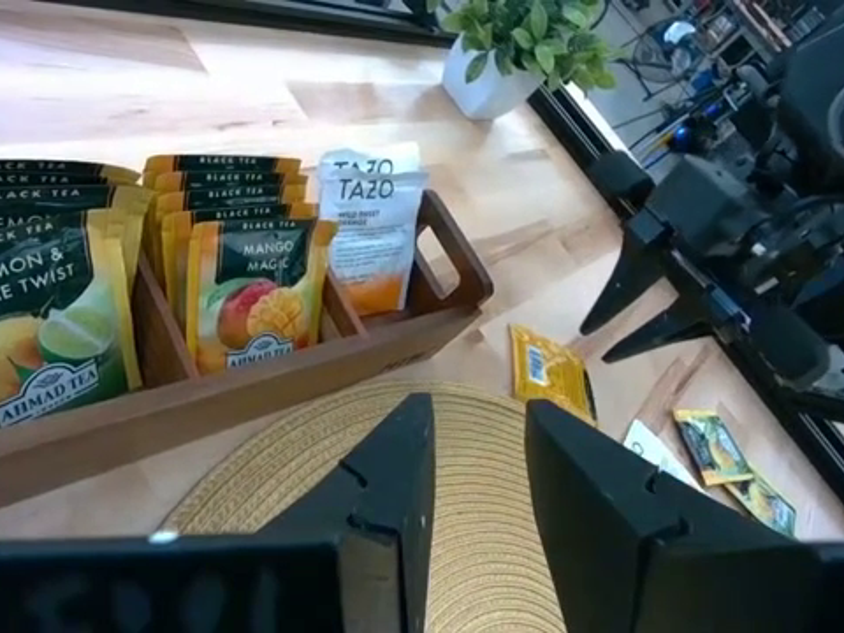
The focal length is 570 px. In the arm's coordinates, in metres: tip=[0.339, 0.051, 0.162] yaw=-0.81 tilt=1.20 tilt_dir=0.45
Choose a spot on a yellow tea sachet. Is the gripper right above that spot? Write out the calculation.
Yellow tea sachet: at (257, 257)
Where the gripper would land: (190, 609)
Error right in the image: about -0.030 m (as if seen from straight overhead; perspective puts the point's pixel right of the landing spot)
Error up in the image: about 0.109 m
Image right, in the arm's axes = (cos(yaw), sin(yaw)) = (cos(-0.81), sin(-0.81)) = (0.689, -0.724)
Image up, in the arm's axes = (-sin(yaw), cos(yaw)) = (0.724, 0.689)
Move = error right * image right + error up * image up = -0.030 * (0.689, -0.724) + 0.109 * (0.724, 0.689) = (0.058, 0.097) m
Goal = tip + move = (0.339, 0.051) + (0.058, 0.097) = (0.397, 0.148) m
Length of the move = sqrt(0.058^2 + 0.097^2) = 0.113 m
Lined up (within 0.02 m)? 0.113 >= 0.02, so no
